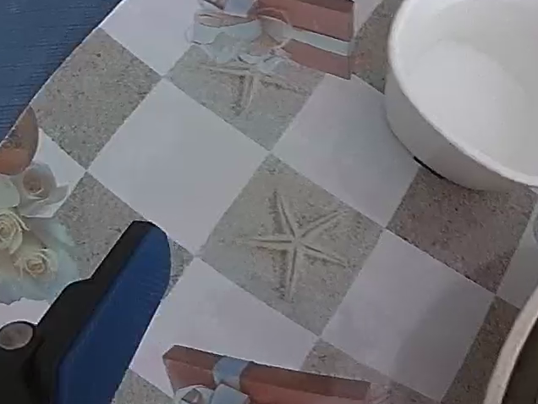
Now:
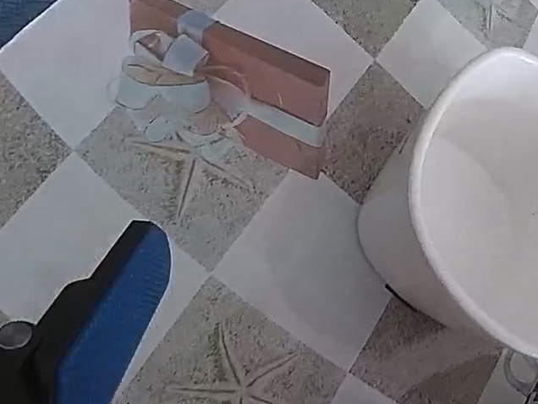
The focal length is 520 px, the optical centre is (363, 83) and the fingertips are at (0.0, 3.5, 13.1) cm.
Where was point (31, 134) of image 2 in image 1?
[132, 70]
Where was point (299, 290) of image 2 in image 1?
[340, 163]
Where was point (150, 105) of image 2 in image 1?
[217, 40]
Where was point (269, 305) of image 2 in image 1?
[316, 174]
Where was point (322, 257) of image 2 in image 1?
[358, 137]
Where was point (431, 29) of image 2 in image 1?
out of view
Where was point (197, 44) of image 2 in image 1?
out of view
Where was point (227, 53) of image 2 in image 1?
out of view
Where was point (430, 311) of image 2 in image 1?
[456, 178]
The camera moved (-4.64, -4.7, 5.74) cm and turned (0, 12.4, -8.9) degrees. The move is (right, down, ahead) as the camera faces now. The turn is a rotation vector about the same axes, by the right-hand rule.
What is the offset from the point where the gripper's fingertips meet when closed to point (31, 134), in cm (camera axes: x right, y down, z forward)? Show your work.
In image 1: (132, 70)
Lens distortion: too large to triangulate
Depth: about 15.9 cm
Right of the camera: about -11.9 cm
Down from the camera: about 1.8 cm
Offset = (right, down, depth) - fingertips = (-11.9, 1.8, 15.9) - (0.0, 3.5, 13.1) = (-11.9, -1.7, 2.8) cm
Between the fingers? no
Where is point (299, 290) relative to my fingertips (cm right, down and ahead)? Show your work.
In image 1: (340, 163)
Lens distortion: too large to triangulate
Depth: about 18.6 cm
Right of the camera: about -2.5 cm
Down from the camera: about 7.9 cm
Offset = (right, down, depth) - fingertips = (-2.5, 7.9, 18.6) - (0.0, 3.5, 13.1) = (-2.5, 4.4, 5.5) cm
Between the fingers? no
